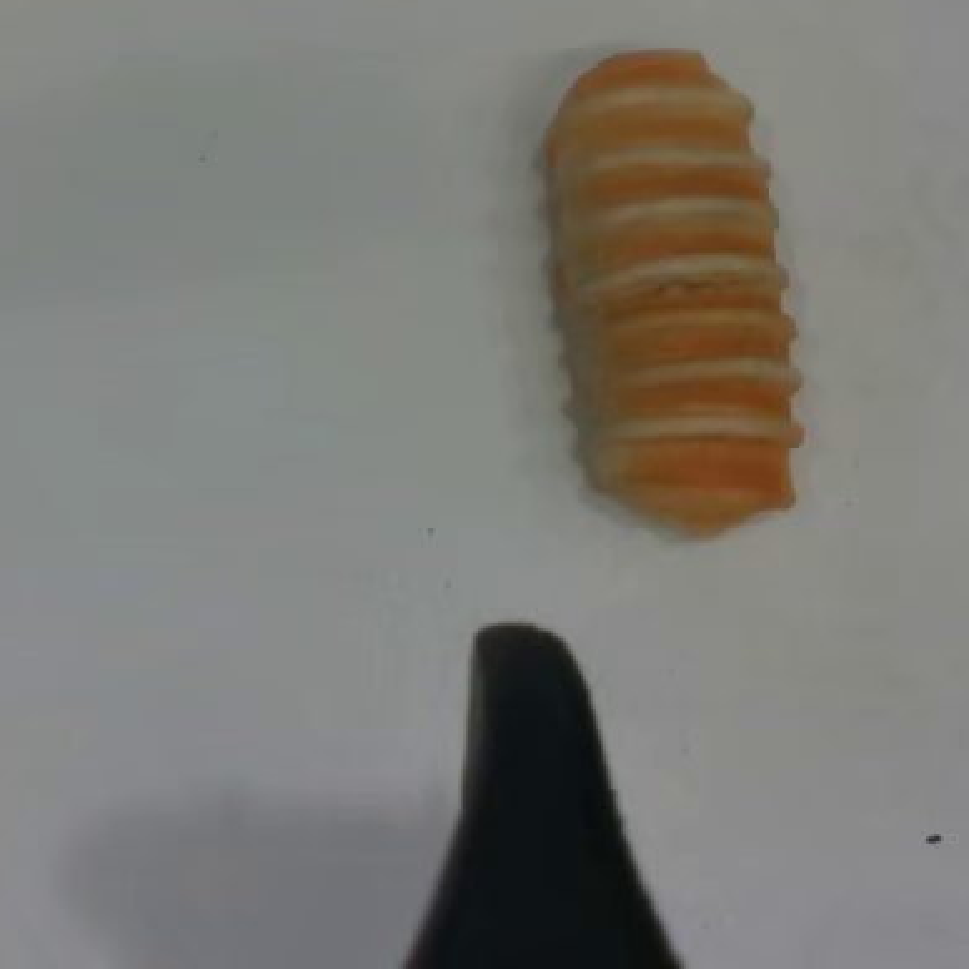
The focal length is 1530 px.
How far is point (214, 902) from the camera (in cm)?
43.6
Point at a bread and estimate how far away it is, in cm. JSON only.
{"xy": [669, 289], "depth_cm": 44.0}
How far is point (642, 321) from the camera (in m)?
0.439
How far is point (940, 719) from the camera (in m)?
0.443
